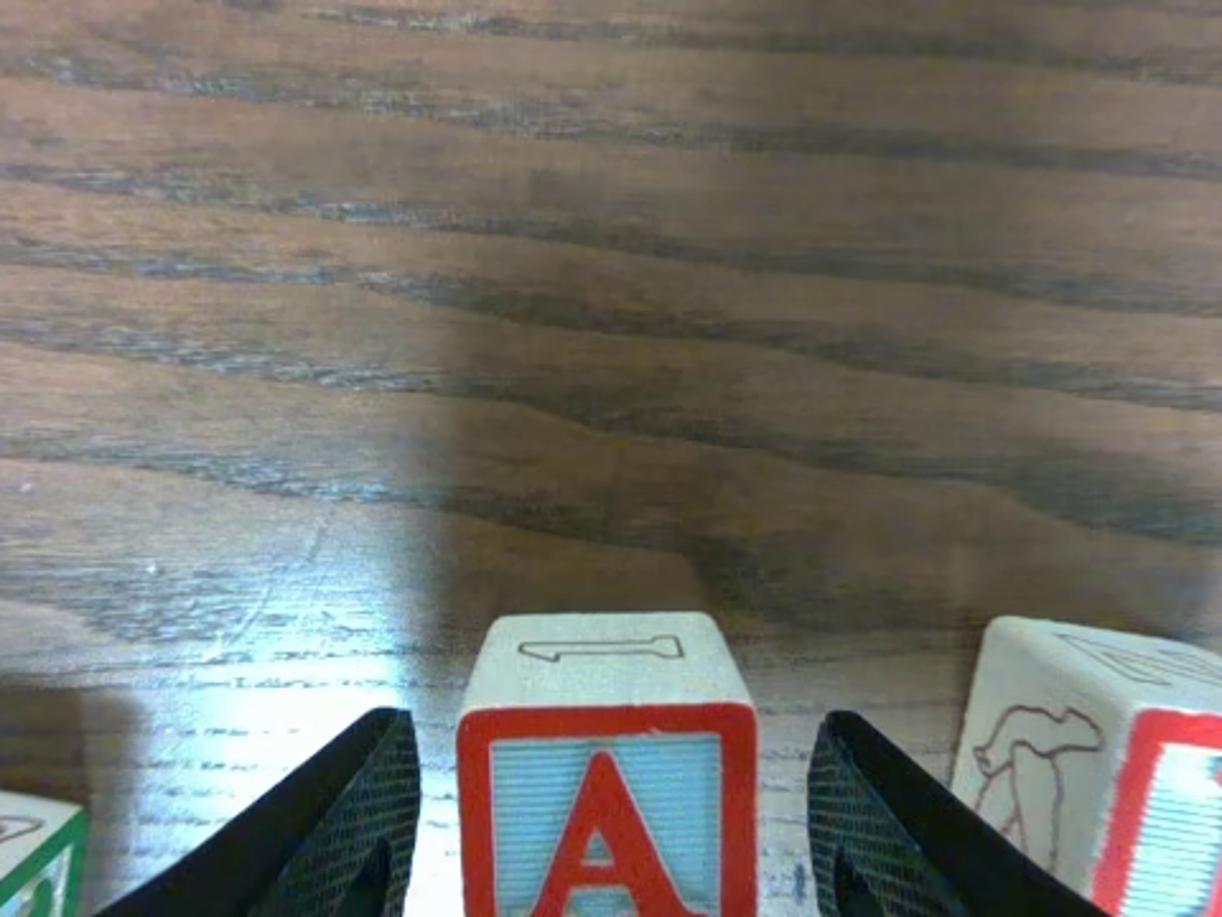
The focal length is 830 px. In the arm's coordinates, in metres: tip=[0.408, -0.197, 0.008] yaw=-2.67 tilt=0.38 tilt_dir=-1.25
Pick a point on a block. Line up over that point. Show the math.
Block: pixel (607, 775)
Where the gripper would land: (598, 751)
Offset right in the picture ~ 0.000 m
Offset up in the picture ~ 0.004 m
Picture right, in the arm's axes = (cos(yaw), sin(yaw)) = (cos(-2.67), sin(-2.67)) = (-0.891, -0.454)
Picture up, in the arm's axes = (-sin(yaw), cos(yaw)) = (0.454, -0.891)
Move = offset right * picture right + offset up * picture up = 0.000 * (-0.891, -0.454) + 0.004 * (0.454, -0.891) = (0.002, -0.004) m
New position = tip + move = (0.408, -0.197) + (0.002, -0.004) = (0.410, -0.201) m
Distance to move = sqrt(0.002**2 + (-0.004)**2) = 0.004 m
Lined up before the move (within 0.02 m)? 0.004 < 0.02, so yes
